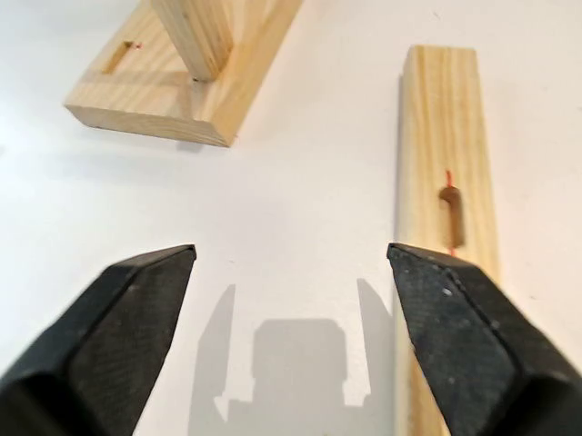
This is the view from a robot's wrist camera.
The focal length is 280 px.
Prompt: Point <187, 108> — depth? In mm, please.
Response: Roughly 175 millimetres from the viewpoint.

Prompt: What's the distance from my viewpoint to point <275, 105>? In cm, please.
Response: It's roughly 19.0 centimetres from the lens.

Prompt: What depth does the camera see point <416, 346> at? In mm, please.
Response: Maybe 81 millimetres.

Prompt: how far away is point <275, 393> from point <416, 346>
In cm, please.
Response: roughly 7.6 centimetres

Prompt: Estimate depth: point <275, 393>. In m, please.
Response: I'd say 0.128 metres.

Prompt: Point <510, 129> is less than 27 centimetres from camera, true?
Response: Yep.

